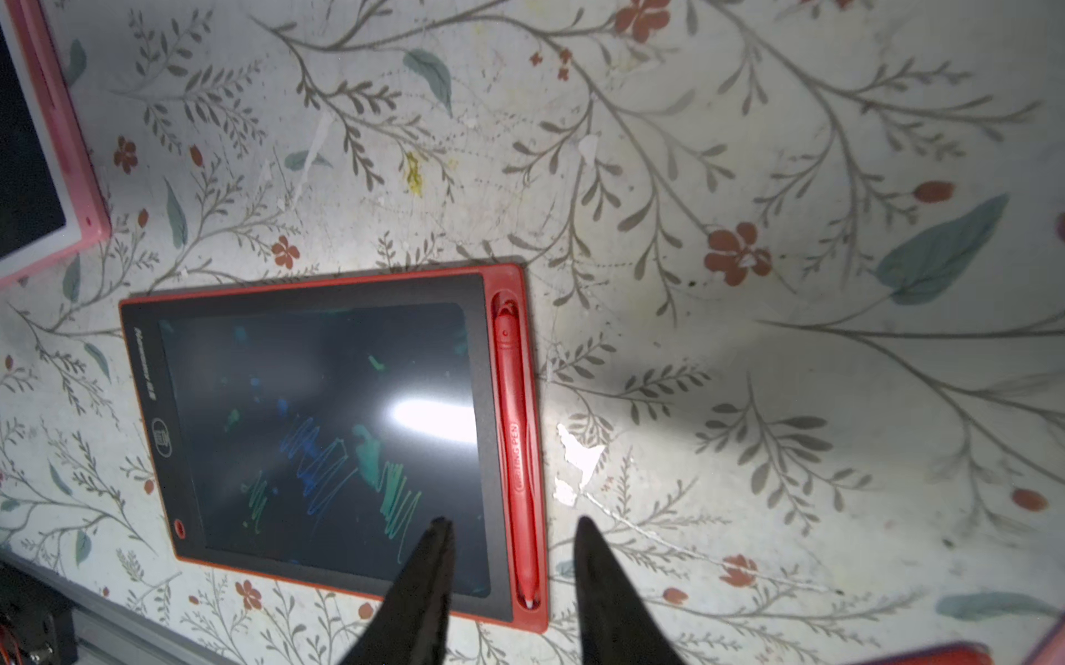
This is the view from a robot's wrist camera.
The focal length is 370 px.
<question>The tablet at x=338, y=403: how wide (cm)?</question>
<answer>13.9 cm</answer>
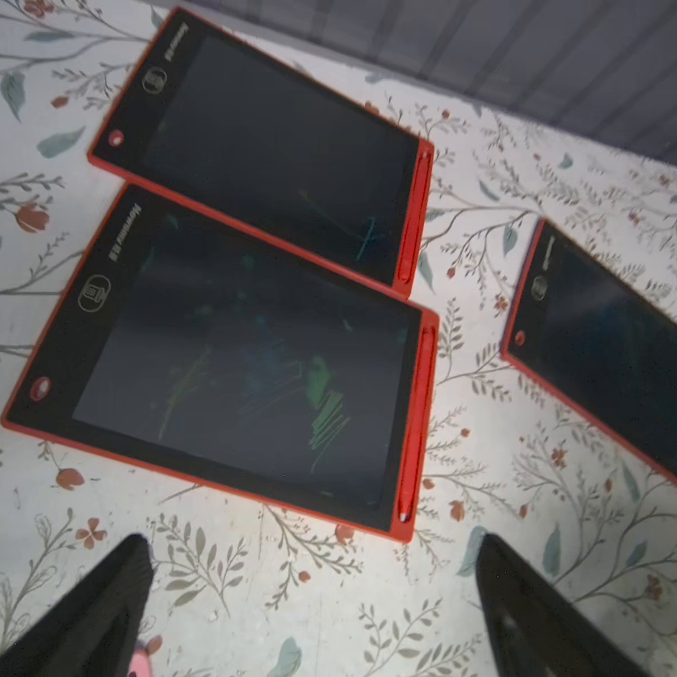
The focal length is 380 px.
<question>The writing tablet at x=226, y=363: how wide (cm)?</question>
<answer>13.8 cm</answer>
